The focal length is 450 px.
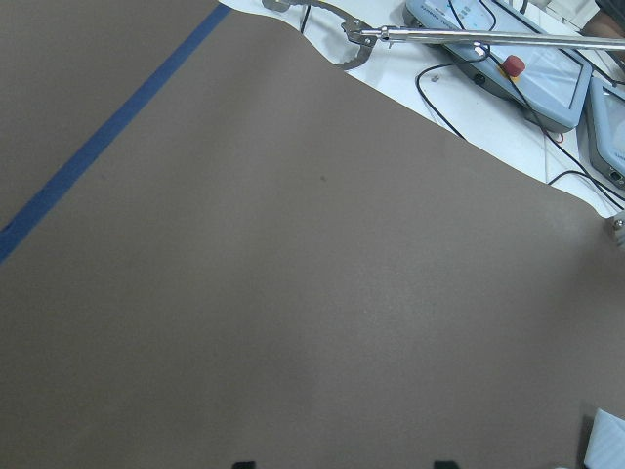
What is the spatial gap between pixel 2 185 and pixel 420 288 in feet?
0.751

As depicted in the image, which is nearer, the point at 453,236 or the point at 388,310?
the point at 388,310

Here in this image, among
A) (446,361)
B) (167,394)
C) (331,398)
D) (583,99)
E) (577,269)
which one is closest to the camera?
(167,394)

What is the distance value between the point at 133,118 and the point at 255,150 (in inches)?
2.85

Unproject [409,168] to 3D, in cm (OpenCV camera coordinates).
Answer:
(7.1, -5.0, 33.3)

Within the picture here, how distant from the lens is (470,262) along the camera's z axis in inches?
12.07

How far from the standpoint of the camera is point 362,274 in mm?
268

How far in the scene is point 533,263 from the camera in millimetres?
331

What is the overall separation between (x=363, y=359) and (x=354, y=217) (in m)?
0.091

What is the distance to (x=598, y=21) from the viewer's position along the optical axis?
107.9cm

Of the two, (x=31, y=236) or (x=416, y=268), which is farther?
(x=416, y=268)

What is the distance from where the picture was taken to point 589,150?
667mm

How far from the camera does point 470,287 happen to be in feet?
0.966

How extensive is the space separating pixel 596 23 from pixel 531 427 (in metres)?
1.165

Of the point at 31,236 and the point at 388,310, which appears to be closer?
the point at 31,236

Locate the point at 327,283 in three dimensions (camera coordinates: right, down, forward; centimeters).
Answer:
(0.8, 2.6, 25.5)

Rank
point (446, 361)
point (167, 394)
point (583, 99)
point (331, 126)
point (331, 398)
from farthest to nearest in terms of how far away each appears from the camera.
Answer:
point (583, 99) → point (331, 126) → point (446, 361) → point (331, 398) → point (167, 394)

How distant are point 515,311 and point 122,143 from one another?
0.263 metres

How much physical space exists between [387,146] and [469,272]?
0.356 ft

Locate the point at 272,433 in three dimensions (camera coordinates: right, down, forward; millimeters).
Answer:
(-18, 88, 203)

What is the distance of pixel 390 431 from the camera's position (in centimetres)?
22.4

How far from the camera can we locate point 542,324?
0.302 metres

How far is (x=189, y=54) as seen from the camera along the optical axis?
1.005 feet
